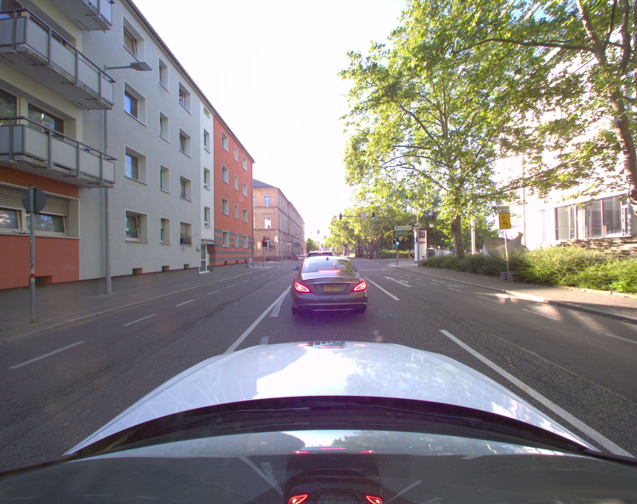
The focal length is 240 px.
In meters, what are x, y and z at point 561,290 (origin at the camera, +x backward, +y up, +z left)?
(-8.23, -1.37, -8.23)

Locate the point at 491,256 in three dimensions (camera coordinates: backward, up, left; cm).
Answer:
(-1292, -33, -916)

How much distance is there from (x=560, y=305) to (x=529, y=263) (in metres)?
4.29

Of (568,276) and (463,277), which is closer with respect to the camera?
(568,276)

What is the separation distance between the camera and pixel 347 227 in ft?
214

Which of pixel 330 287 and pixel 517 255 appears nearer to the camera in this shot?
pixel 330 287

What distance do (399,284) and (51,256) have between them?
504 inches

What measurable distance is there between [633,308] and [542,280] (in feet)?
13.3

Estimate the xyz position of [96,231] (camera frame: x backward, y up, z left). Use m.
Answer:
(-8.85, 0.69, 8.41)

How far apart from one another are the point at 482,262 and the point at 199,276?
17.6 meters

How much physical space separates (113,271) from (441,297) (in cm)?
1254

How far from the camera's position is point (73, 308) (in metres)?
6.97

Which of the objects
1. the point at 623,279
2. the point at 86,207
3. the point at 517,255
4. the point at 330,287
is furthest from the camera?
the point at 517,255

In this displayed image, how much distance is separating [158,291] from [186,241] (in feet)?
16.8

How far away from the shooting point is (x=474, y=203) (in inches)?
720

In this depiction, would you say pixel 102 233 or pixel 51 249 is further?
pixel 102 233

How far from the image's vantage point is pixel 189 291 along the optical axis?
10.5m

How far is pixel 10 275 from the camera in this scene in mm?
6428

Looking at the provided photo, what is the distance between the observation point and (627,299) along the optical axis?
6.59 m

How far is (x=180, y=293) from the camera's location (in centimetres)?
1019

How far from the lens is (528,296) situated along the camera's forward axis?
316 inches

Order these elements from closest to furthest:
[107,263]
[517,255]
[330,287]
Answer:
1. [330,287]
2. [107,263]
3. [517,255]

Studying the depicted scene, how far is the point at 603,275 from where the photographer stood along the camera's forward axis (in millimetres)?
7583
